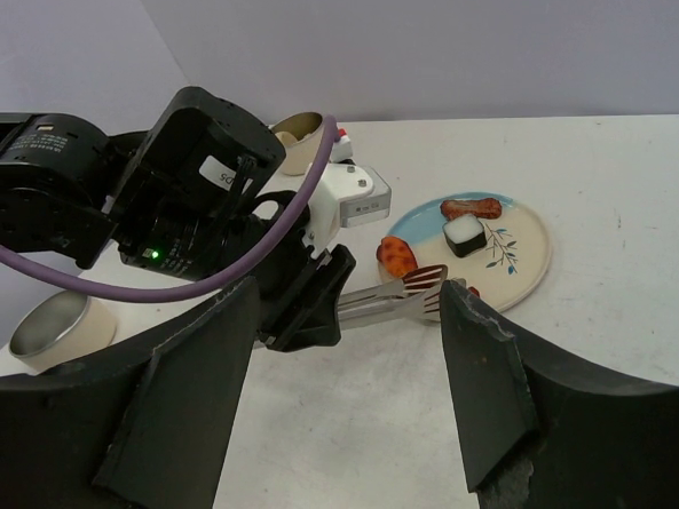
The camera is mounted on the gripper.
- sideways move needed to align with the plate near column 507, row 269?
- Maybe 0.164 m to the right.
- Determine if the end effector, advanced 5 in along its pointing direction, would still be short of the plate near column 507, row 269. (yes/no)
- yes
